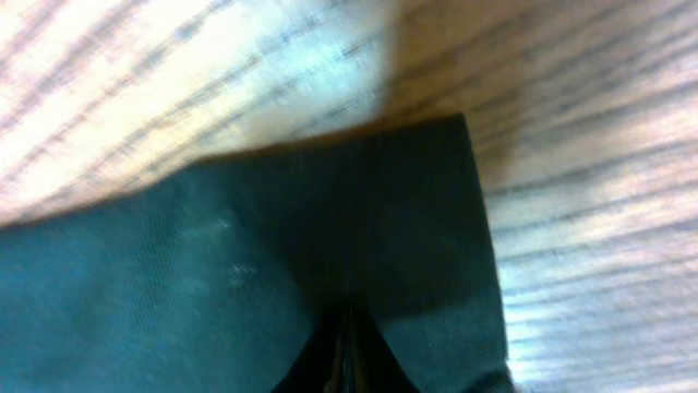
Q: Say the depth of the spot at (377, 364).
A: 62 mm
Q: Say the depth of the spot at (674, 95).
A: 61 mm
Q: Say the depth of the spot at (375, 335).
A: 73 mm
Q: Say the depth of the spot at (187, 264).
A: 95 mm
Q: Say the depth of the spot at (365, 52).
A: 65 mm
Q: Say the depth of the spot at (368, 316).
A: 85 mm
